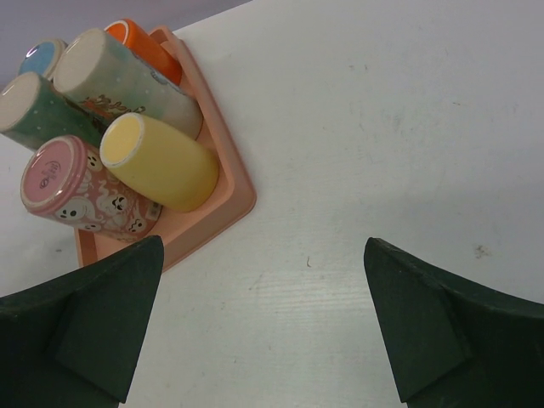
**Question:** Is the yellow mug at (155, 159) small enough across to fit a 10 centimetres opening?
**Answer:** Yes

